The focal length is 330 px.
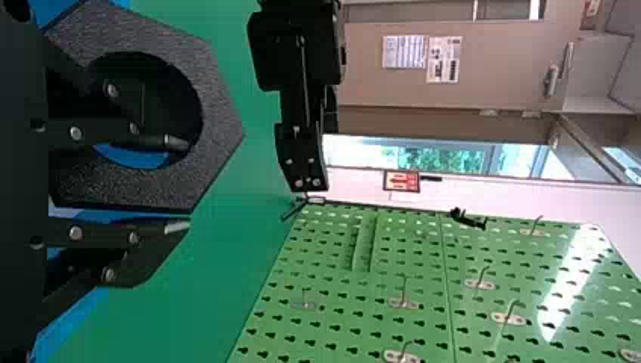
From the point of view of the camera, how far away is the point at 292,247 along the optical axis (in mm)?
1052

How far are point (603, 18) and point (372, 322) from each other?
10.646 ft

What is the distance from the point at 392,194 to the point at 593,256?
2.611ft

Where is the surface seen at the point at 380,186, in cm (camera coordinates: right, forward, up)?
(29.7, 167.2, -1.2)

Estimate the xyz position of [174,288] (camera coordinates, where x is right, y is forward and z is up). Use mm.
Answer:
(-246, 543, -173)

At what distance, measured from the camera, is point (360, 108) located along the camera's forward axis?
104.79 inches

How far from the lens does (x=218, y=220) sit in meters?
0.664

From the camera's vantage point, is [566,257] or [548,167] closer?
[566,257]

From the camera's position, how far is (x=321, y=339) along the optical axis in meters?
0.773

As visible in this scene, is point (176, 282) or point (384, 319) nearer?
point (176, 282)

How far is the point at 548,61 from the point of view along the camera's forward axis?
218.6cm

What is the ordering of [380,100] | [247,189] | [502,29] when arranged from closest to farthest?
[247,189] < [502,29] < [380,100]

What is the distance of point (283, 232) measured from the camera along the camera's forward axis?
106.3 cm

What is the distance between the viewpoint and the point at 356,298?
2.853 ft

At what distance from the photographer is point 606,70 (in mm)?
2347

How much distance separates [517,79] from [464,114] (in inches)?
16.14

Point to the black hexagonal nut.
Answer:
(219,103)

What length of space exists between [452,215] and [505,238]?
0.203 meters
